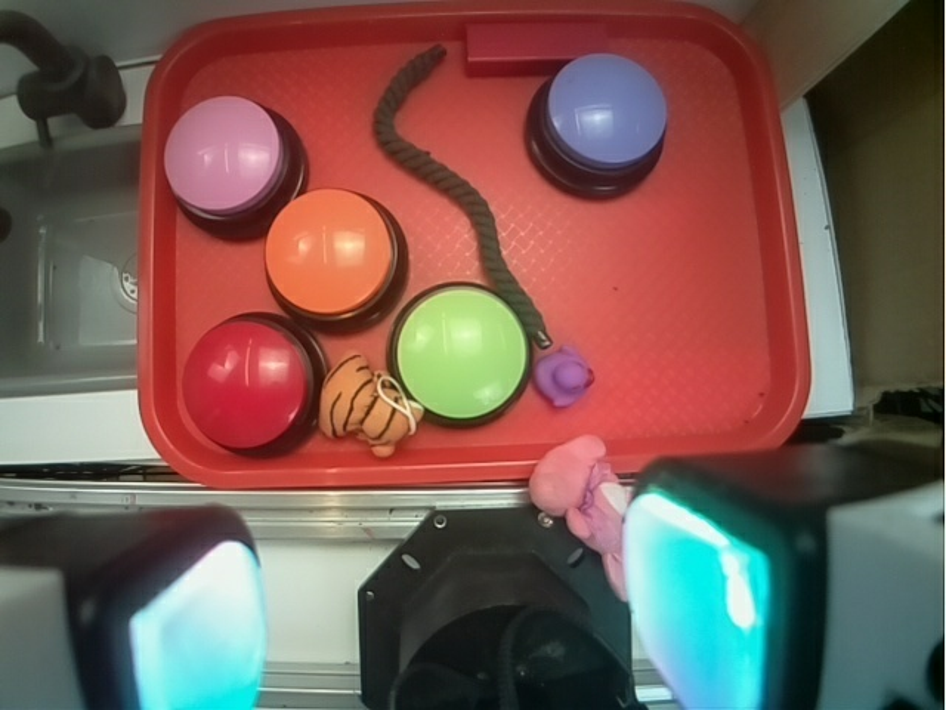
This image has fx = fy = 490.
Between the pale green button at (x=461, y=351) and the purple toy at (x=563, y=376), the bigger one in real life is the pale green button.
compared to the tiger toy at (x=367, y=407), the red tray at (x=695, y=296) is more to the right in this shot.
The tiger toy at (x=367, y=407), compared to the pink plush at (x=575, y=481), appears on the left side in the image.
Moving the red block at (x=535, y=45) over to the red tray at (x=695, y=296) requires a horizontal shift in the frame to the right.
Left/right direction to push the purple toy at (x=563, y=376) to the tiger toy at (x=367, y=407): left.
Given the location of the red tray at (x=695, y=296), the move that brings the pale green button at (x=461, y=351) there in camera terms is 148 millimetres right, 35 millimetres up and 30 millimetres forward.
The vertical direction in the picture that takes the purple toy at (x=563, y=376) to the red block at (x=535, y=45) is up.
